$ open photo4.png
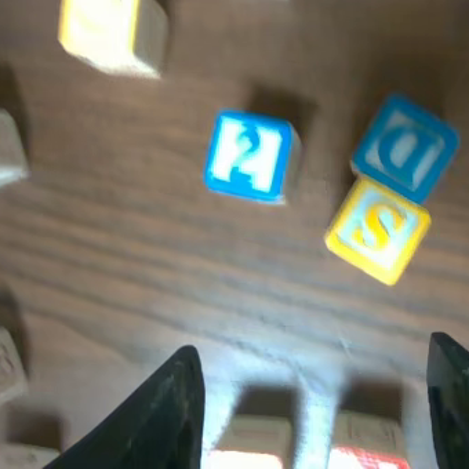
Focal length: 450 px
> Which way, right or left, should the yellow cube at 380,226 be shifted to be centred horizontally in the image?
Left
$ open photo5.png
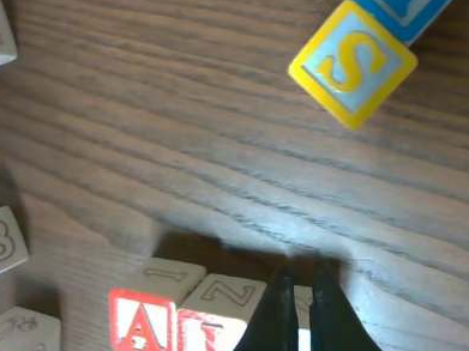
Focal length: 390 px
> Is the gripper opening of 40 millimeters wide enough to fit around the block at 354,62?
Yes
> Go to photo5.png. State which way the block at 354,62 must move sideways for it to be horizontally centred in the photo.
Left
